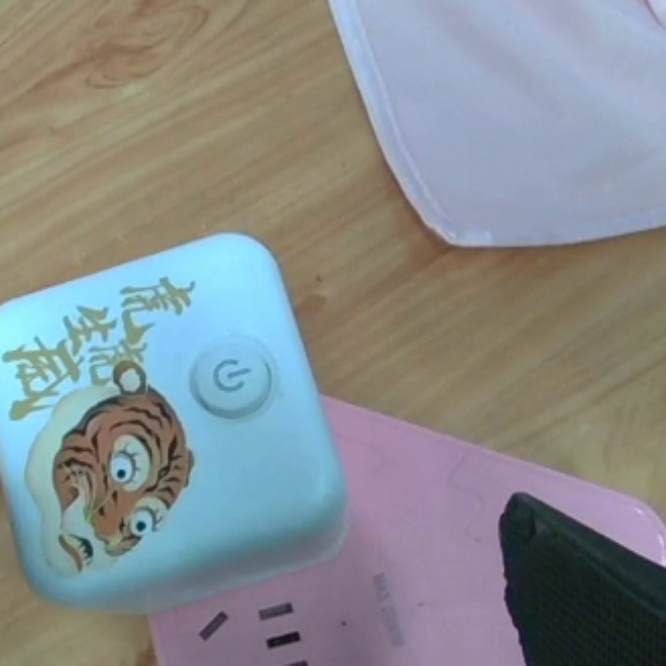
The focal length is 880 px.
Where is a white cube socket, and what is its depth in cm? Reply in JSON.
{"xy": [162, 438], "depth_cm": 14.5}
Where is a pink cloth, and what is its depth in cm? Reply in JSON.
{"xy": [573, 33], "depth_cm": 28.0}
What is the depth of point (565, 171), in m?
0.266
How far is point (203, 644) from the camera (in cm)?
19.3
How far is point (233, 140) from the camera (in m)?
0.267
